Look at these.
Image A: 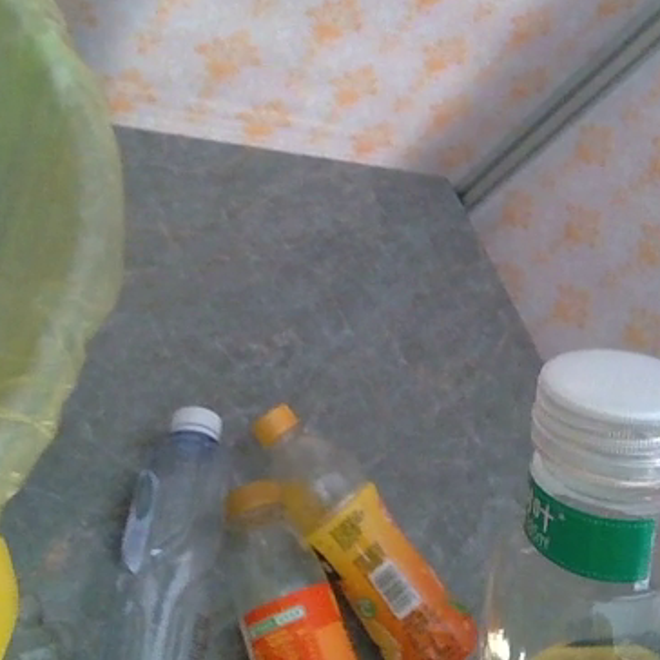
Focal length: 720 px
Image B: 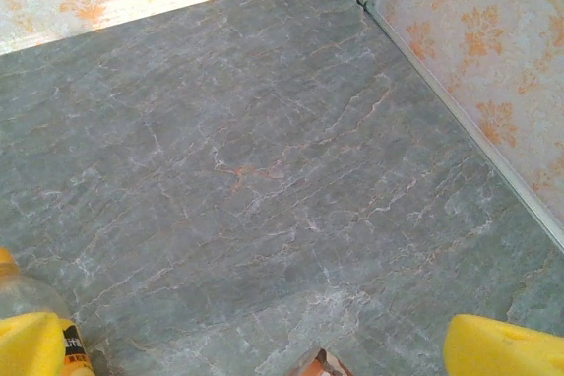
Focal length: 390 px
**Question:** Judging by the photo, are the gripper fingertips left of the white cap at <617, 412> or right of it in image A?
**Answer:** Left

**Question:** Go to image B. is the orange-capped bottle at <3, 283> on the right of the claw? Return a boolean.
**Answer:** False

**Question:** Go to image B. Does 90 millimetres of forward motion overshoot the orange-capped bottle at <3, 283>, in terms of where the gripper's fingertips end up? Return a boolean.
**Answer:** False

